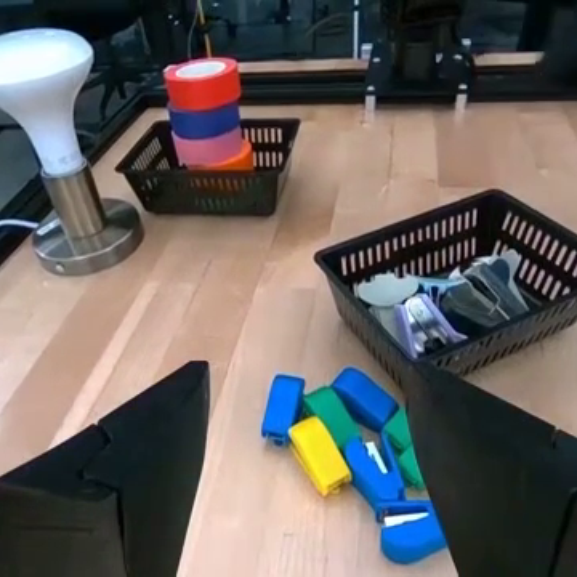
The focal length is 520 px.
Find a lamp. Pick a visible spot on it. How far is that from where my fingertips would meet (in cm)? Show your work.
Where the fingertips would meet: at (305, 384), depth: about 11.0 cm
Lamp: at (23, 71), depth: about 35.4 cm
Forward = object depth - fingertip depth = 35.4 - 11.0 = 24.4 cm
Right of the fingertips: about -17.1 cm
Down from the fingertips: about -17.2 cm
Distance = sqrt(forward^2 + right^2 + down^2) = sqrt(24.4^2 + (-17.1)^2 + (-17.2)^2) = 34.4 cm
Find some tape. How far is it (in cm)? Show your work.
Pixel: (201, 80)
Opposite edges: (167, 89), (237, 79)
Size in pixels = sqrt((237 - 167)^2 + (89 - 79)^2) = 71 px
Actual size: about 5.9 cm
Depth = focal length * actual size / size in pixels = 520 * 5.9 / 71 = 43.2 cm
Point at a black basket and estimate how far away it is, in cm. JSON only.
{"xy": [177, 191], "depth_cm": 47.8}
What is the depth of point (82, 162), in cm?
42.9
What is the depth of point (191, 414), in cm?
8.7
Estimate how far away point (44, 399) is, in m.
0.343
